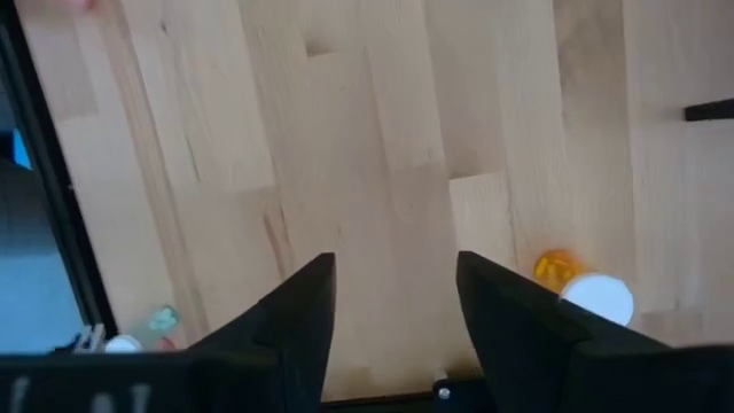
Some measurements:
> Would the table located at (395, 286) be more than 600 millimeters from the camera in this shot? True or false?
False
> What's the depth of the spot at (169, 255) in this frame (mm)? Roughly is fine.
340
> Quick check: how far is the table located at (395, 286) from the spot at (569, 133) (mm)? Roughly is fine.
185
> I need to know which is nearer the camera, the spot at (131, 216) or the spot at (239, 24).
spot at (239, 24)
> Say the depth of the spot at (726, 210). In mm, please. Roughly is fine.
280
